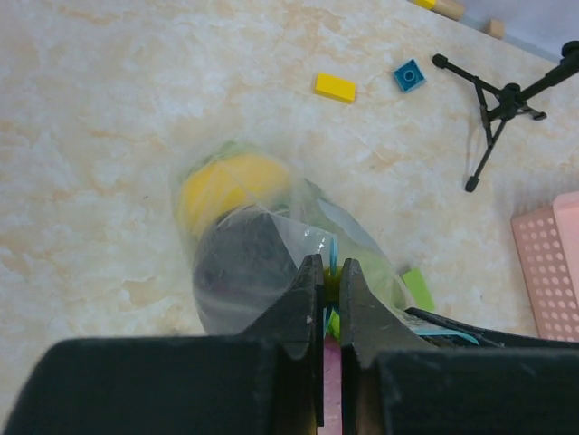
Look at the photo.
**distance from camera to the point at <1, 139>? Give it in cm.**
40.7

**How far is the point at <102, 168> from me, looking through this camera? Give it in cm.**
42.0

**How long would a straight line from the point at <445, 332> to the point at <413, 130> be? Give it in cm.**
36.4

**Depth estimate for the point at <404, 190>, please. Give it in cm.**
49.0

**depth check: the point at <413, 130> vs the point at <445, 332>, which is farther**
point at <413, 130>

**What's the depth to the point at <354, 39>? Give it in cm.**
51.4

